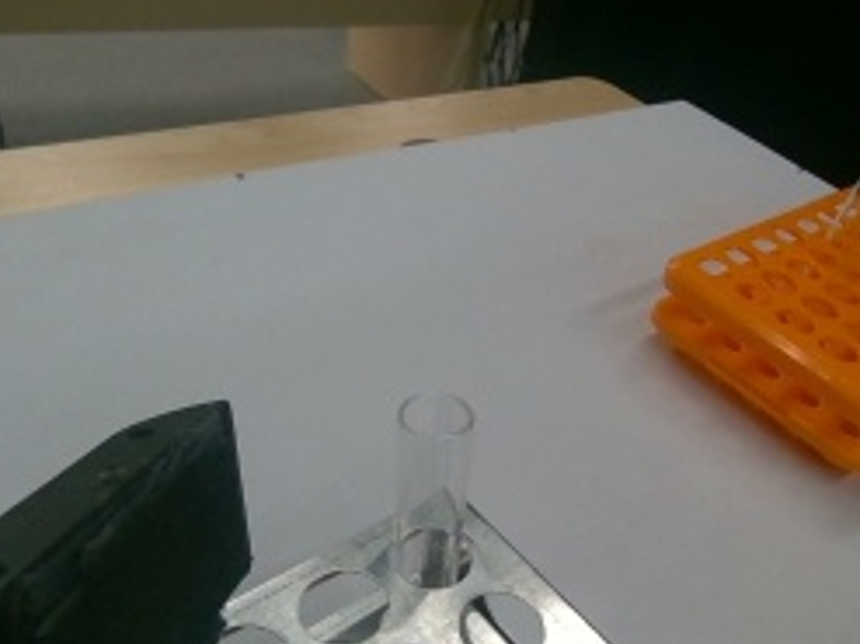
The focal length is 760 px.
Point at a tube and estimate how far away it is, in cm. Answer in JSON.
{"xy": [436, 419], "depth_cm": 14.9}
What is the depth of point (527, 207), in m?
0.454
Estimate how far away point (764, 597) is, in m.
0.278
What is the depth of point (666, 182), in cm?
51.7
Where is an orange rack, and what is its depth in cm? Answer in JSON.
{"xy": [847, 318], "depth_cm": 33.9}
